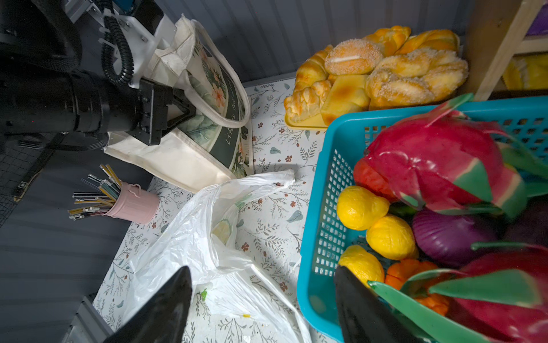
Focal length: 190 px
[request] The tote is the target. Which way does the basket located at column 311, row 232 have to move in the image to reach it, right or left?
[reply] Left
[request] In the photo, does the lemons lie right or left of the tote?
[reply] Right
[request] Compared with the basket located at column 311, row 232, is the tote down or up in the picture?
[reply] Up
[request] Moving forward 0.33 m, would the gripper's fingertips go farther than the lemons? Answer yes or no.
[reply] Yes
